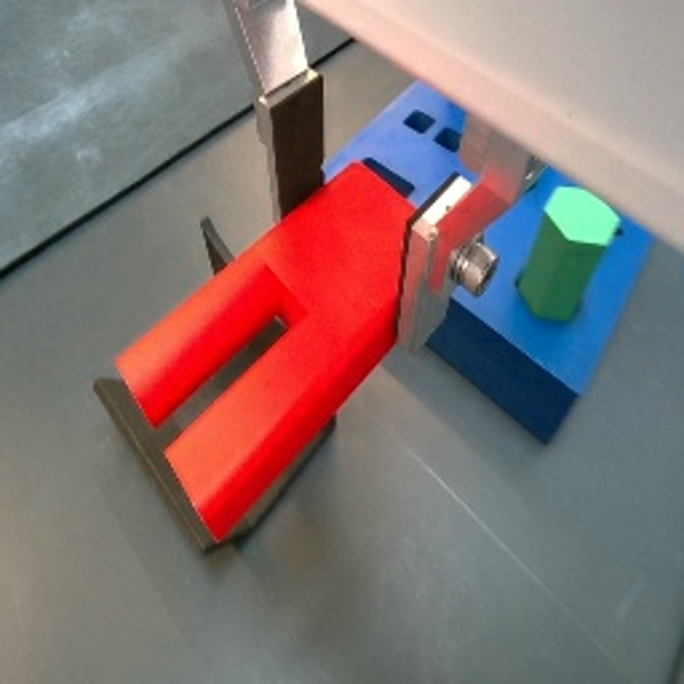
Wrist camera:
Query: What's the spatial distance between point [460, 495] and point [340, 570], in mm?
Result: About 85 mm.
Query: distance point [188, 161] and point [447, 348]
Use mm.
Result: About 307 mm.
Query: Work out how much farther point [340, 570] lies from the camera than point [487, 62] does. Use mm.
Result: About 183 mm.
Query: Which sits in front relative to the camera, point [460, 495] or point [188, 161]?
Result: Point [460, 495].
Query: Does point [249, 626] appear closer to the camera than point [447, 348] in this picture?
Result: Yep.
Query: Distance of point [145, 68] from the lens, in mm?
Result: About 420 mm.
